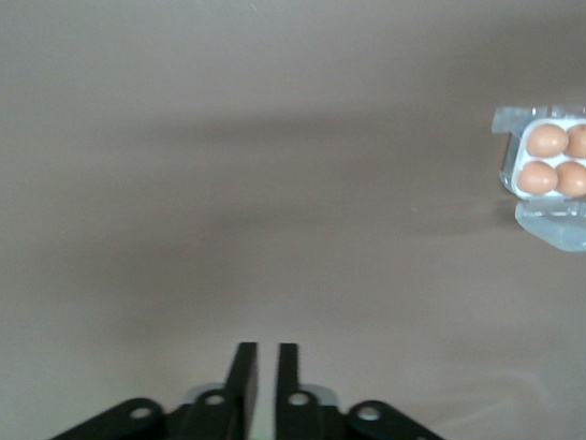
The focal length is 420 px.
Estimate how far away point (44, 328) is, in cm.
56.4
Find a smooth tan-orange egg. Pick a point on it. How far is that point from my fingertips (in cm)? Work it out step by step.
Where the fingertips would meet: at (268, 367), depth ≈ 16.4 cm
Smooth tan-orange egg: at (546, 141), depth ≈ 47.8 cm
Ahead = object depth - fingertip depth = 47.8 - 16.4 = 31.4 cm
Right of the fingertips ≈ 30.3 cm
Down from the fingertips ≈ -14.3 cm
Total distance = sqrt(ahead^2 + right^2 + down^2) = sqrt(31.4^2 + 30.3^2 + (-14.3)^2) = 45.9 cm
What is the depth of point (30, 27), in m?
0.416
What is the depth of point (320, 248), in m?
0.556
